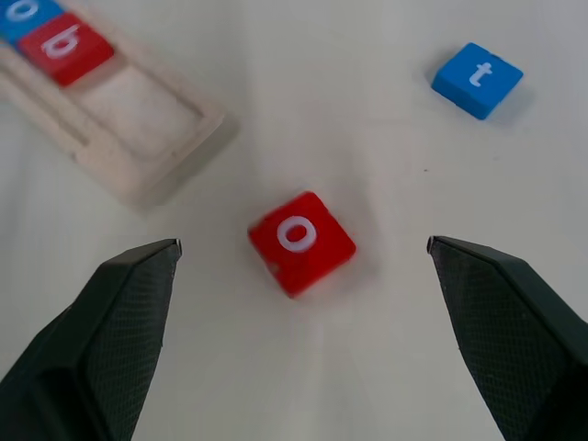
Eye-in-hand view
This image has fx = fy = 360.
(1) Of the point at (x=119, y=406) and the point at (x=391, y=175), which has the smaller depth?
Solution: the point at (x=119, y=406)
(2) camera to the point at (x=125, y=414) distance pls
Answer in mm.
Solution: about 69 millimetres
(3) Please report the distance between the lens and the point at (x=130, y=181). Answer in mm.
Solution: about 157 millimetres
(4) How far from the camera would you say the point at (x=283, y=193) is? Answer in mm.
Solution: about 160 millimetres
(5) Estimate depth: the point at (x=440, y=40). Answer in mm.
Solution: about 190 millimetres
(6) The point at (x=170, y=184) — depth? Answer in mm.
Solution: about 160 millimetres
